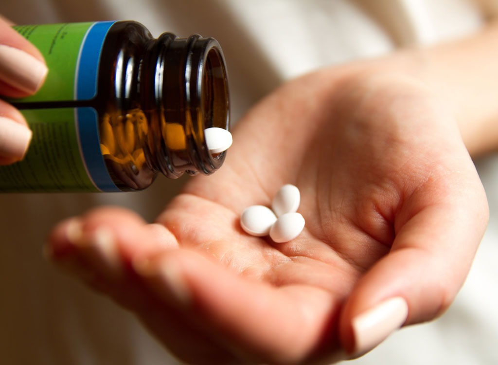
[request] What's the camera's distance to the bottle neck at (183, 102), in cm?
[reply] 16.2 cm
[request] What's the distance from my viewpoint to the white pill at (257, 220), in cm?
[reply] 19.2 cm
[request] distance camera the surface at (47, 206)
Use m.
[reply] 0.261 m
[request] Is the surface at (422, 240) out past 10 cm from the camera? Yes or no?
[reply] yes
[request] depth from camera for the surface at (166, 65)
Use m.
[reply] 0.164 m
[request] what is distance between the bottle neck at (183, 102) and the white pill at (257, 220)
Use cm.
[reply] 4.7 cm
